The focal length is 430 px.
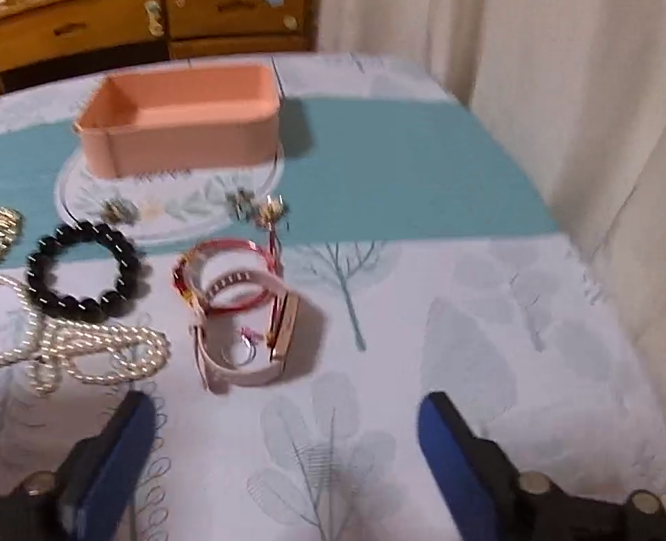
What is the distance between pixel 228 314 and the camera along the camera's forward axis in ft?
0.807

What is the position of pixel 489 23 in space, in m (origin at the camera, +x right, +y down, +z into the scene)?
(0.177, -0.267, 0.385)

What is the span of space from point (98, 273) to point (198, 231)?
0.077 m

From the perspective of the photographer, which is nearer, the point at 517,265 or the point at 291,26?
the point at 517,265

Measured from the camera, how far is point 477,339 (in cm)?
25.4

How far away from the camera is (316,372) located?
0.748 ft

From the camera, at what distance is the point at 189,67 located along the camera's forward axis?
38.0 cm

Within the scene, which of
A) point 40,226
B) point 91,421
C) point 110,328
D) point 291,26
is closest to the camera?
point 91,421

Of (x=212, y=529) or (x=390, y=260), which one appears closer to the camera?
(x=212, y=529)

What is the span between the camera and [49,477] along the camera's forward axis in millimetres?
68

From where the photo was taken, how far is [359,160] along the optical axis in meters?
0.368

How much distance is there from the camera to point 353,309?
0.260 meters

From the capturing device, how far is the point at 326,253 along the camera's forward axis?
0.946 feet

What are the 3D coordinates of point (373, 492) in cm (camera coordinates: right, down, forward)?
(2.2, 10.7, 18.7)

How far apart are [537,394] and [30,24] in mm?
1195

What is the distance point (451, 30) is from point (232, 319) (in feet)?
1.557

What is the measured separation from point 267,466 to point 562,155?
34.7 cm

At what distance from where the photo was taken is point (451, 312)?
0.872 feet

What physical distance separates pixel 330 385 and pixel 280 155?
21.7 cm

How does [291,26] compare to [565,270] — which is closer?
[565,270]

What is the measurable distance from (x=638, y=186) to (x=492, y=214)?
0.130 metres

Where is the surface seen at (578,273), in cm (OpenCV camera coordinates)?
(20.1, 0.1, 30.6)

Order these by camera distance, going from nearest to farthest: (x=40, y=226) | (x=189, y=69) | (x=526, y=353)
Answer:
(x=526, y=353) < (x=40, y=226) < (x=189, y=69)
